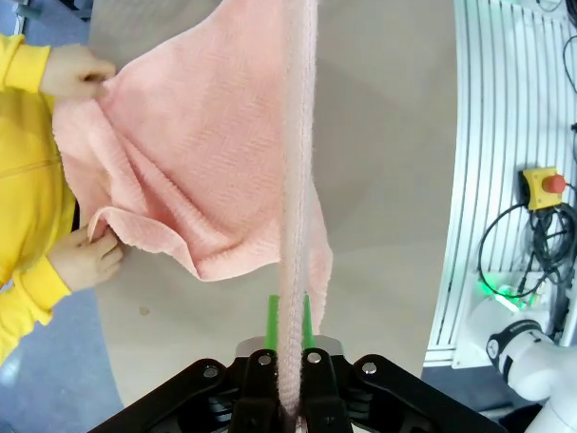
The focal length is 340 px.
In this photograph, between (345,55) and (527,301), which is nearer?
(345,55)

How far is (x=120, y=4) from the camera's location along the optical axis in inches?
17.64

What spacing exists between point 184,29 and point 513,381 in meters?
0.799

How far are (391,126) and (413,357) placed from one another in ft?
1.280

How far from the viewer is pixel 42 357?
65.15 inches

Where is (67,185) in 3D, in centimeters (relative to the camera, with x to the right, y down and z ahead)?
(-39.6, -5.8, 53.2)

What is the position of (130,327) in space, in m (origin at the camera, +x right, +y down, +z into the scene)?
(-0.287, 0.200, 0.560)

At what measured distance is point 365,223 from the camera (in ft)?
1.648

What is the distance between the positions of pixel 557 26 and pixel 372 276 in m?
0.727

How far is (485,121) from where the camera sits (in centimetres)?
59.1

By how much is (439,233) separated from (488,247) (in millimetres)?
236

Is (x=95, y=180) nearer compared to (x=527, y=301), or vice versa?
(x=95, y=180)

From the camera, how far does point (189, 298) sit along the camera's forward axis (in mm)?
541

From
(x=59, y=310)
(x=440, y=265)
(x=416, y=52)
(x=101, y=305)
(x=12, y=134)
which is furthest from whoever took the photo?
(x=59, y=310)

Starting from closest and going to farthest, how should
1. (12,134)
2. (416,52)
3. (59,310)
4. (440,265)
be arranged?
(12,134)
(416,52)
(440,265)
(59,310)

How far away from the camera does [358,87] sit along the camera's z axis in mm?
464

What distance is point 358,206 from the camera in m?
0.498

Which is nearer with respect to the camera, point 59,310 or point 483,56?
point 483,56

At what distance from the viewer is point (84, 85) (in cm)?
41.2

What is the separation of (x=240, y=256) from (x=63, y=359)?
1.902 m

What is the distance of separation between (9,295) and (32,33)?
1.719 m

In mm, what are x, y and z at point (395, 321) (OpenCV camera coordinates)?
(177, 172, 532)

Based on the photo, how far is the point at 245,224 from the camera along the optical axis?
49.6 centimetres
